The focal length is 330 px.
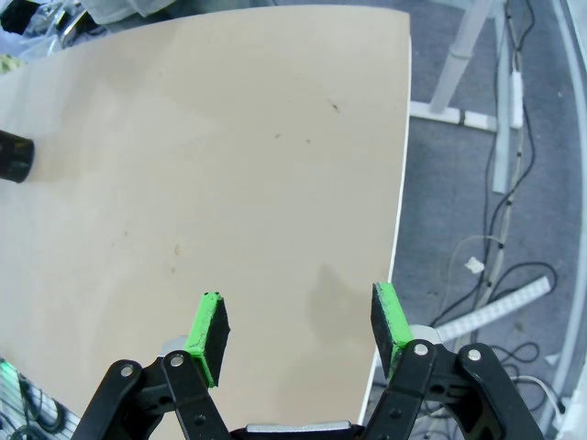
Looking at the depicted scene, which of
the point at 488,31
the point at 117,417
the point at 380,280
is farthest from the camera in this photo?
the point at 488,31

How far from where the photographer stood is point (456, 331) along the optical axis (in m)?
1.078

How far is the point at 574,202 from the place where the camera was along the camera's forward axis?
1.008 metres

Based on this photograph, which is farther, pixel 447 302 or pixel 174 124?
pixel 447 302

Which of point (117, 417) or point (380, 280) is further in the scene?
point (380, 280)

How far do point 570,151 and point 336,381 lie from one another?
1.416 m

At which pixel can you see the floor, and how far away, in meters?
(495, 275), 1.069 meters

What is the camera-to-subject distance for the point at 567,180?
40.25 inches

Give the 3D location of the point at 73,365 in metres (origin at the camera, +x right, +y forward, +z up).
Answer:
(-0.318, 0.376, -0.200)

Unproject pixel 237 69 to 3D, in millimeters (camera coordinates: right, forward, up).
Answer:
(-66, 353, 183)

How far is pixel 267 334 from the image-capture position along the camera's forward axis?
12.68 inches

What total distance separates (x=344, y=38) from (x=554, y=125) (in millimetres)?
1288

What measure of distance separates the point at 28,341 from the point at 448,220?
4.134 feet

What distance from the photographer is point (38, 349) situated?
39.6cm

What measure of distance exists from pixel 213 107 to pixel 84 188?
8.43 inches

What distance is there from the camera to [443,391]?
92 millimetres

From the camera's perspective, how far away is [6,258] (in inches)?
16.91

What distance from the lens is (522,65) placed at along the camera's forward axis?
109.5 cm
